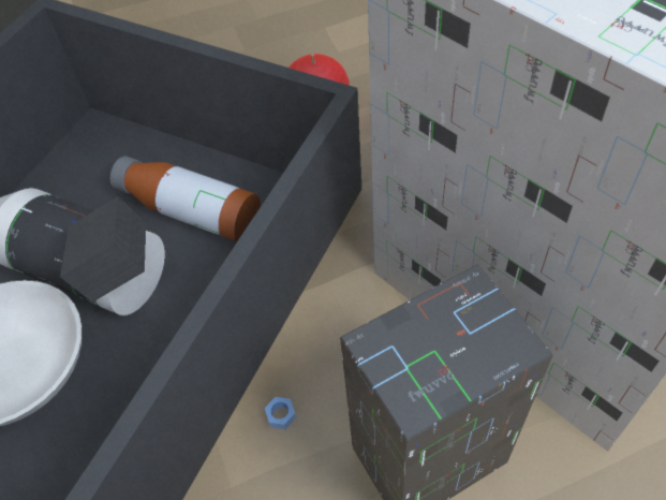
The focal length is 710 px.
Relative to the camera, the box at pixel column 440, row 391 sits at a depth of 34.6cm.
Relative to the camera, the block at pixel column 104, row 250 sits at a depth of 46.2cm.
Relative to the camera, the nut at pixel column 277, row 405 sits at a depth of 51.8cm.
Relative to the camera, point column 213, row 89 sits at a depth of 59.8cm.
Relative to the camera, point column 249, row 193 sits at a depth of 58.7cm.
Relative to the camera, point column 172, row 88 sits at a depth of 62.4cm.
